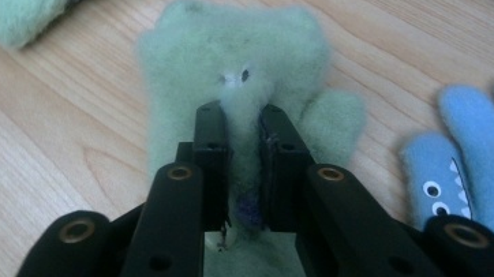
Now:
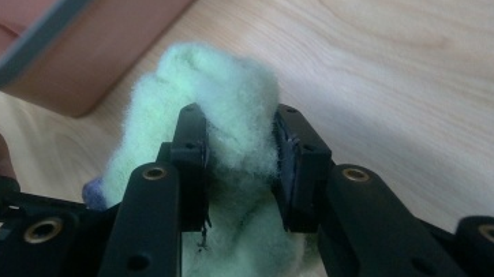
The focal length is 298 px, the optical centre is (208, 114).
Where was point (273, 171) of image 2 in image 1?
moved
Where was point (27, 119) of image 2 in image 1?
out of view
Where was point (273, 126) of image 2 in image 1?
on the gripper
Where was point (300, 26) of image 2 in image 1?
out of view
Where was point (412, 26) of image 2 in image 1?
out of view
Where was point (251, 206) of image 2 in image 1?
moved
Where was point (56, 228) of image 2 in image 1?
on the gripper
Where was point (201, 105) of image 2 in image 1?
moved
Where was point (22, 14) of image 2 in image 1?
out of view
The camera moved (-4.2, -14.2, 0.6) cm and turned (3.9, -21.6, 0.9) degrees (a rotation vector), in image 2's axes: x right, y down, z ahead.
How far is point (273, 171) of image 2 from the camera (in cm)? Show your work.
In image 1: it moved, so can't triangulate
Depth by eye ≈ 8.4 cm
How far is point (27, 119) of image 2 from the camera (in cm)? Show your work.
In image 1: out of view, so can't triangulate
Depth by eye ≈ 29.7 cm
